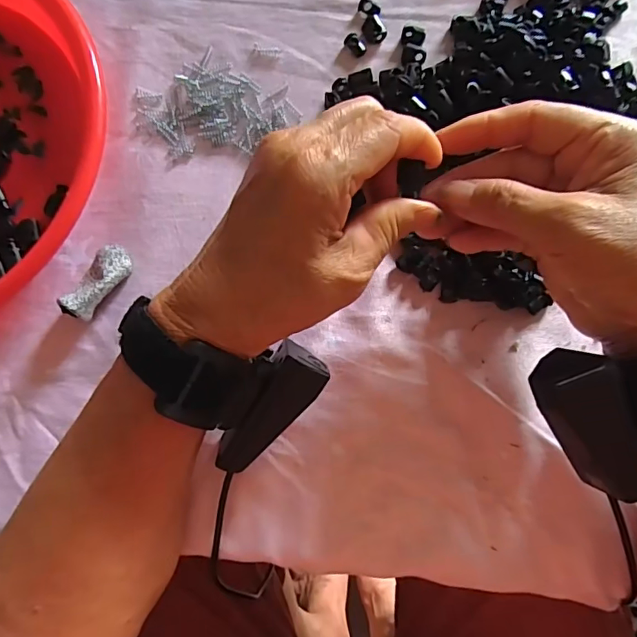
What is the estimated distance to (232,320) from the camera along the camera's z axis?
0.205 metres

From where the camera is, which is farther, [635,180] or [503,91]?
[503,91]

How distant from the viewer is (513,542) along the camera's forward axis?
0.267m

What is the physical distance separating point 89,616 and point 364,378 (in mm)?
173

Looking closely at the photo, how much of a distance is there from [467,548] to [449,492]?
0.099ft

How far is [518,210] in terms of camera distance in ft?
0.703

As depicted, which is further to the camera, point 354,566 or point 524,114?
point 354,566

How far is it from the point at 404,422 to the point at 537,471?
2.97 inches

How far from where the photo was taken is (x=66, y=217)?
27.2 centimetres

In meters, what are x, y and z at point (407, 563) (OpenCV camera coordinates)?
(0.048, 0.131, 0.264)

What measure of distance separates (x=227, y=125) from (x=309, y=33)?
0.270 feet

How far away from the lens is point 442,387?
0.918 feet

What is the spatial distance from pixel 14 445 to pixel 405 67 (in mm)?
325

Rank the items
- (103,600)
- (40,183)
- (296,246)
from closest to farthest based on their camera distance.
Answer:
(296,246) → (103,600) → (40,183)

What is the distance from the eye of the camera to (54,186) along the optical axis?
30.5 cm

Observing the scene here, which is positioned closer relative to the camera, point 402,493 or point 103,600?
point 103,600

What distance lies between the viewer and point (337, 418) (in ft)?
0.918

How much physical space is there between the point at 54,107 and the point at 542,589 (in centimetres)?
40.4

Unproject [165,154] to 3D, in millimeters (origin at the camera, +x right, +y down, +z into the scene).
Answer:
(-95, -101, 306)

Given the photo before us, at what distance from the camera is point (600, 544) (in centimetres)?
25.7

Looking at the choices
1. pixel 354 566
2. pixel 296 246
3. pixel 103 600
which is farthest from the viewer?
pixel 354 566

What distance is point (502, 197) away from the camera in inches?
8.59

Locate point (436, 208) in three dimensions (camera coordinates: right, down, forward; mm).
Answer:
(56, -52, 232)
